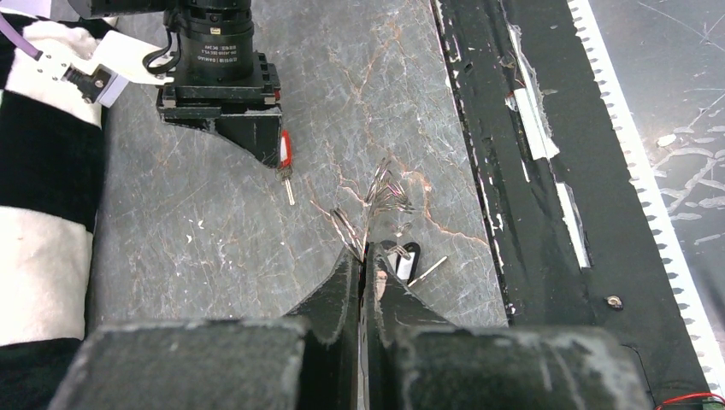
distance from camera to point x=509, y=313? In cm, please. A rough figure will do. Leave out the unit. 31
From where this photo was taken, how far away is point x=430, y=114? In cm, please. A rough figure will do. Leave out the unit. 37
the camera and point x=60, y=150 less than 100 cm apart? Yep.
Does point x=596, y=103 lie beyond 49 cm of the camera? Nope.
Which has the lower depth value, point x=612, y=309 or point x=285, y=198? point x=612, y=309
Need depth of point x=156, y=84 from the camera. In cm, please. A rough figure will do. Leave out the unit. 29
